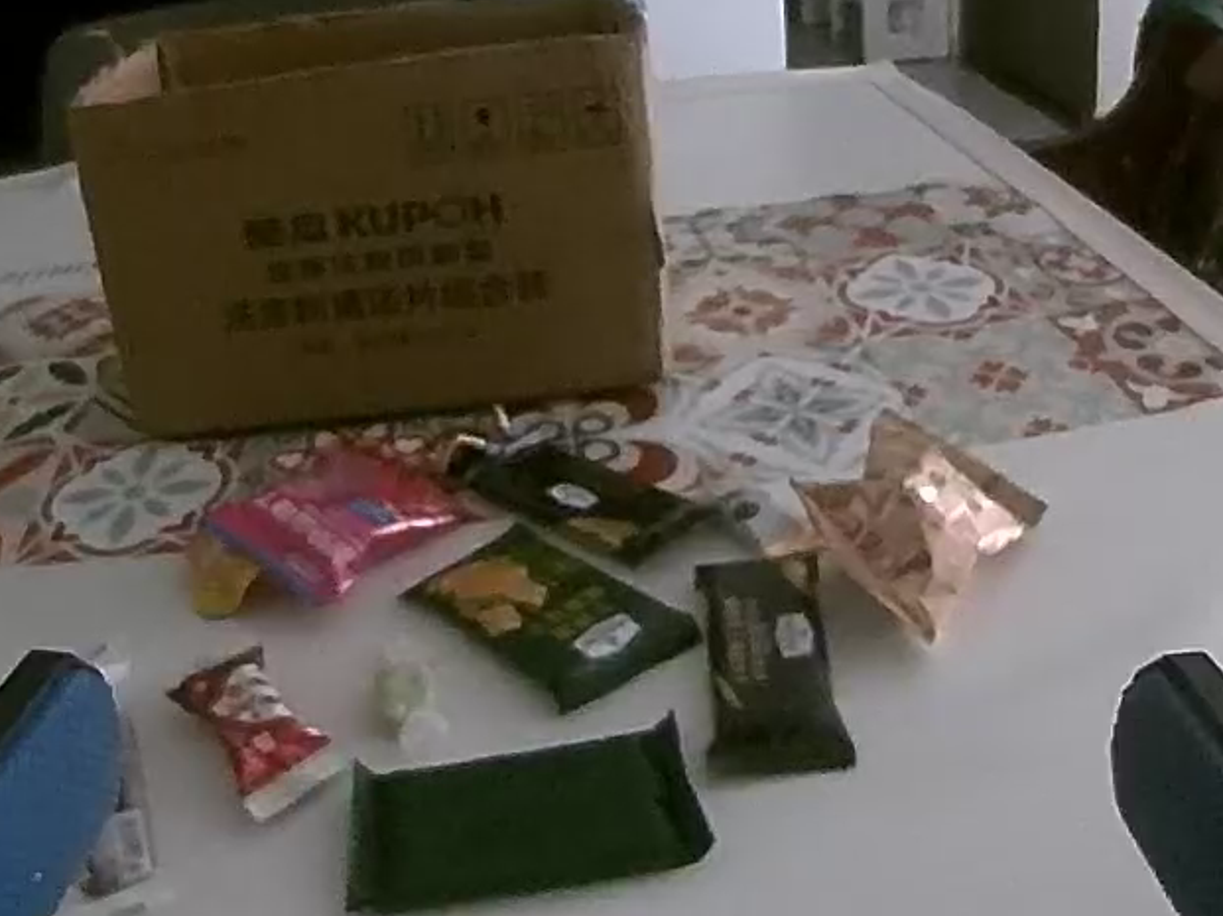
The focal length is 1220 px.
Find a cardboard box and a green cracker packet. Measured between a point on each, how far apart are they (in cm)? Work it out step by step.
Cardboard box: at (375, 207), depth: about 46.2 cm
Green cracker packet: at (550, 483), depth: about 43.5 cm
Difference across the image: about 12.3 cm
Depth difference = 46.2 - 43.5 = 2.7 cm
Distance = sqrt(difference across the image^2 + depth difference^2) = sqrt(12.3^2 + 2.7^2) = 12.6 cm
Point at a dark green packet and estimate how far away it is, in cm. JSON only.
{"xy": [526, 597], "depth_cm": 37.3}
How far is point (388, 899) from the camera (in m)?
0.271
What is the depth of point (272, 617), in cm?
38.7
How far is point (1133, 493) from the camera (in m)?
0.410
